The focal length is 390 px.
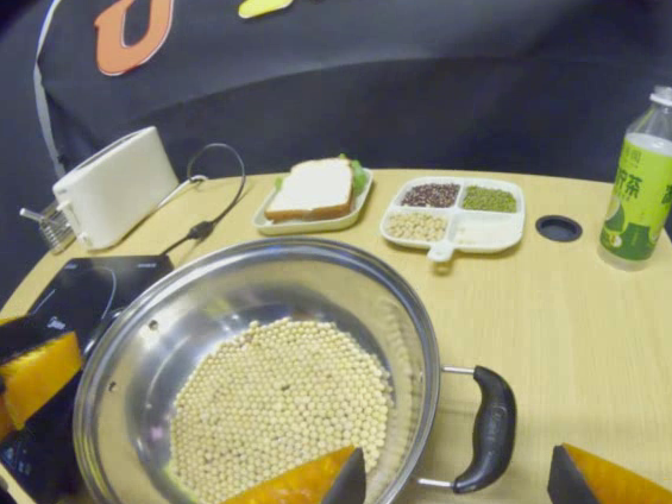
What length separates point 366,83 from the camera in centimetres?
63.0

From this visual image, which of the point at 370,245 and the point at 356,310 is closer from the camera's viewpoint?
the point at 356,310

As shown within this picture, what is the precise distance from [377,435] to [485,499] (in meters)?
0.09

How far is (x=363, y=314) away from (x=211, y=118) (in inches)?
26.90

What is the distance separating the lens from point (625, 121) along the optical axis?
48.0 cm

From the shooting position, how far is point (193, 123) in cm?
78.5

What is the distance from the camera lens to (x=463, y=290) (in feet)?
1.11

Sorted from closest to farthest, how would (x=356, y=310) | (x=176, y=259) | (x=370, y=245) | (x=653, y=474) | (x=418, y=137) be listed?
(x=653, y=474), (x=356, y=310), (x=370, y=245), (x=176, y=259), (x=418, y=137)

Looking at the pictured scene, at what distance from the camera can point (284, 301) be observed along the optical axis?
1.125 feet

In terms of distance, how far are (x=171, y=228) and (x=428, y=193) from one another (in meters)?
0.41

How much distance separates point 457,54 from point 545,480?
0.66m

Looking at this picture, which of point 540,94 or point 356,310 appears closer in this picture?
point 356,310

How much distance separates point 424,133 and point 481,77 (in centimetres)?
15.4

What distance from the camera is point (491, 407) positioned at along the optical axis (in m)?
0.16

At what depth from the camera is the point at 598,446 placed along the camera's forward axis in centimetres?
17.5

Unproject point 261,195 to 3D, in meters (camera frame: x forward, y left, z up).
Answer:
(0.620, 0.126, 0.105)

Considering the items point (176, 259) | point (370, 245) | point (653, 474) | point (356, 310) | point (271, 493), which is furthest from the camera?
point (176, 259)

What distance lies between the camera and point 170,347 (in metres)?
0.32

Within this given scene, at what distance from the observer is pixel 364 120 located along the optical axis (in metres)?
0.68

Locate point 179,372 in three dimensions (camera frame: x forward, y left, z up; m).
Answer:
(0.311, 0.148, -0.111)

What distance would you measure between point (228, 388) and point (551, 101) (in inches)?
25.24

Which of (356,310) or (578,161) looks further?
(578,161)

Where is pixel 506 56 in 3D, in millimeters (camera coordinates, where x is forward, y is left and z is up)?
(510, -238, 376)
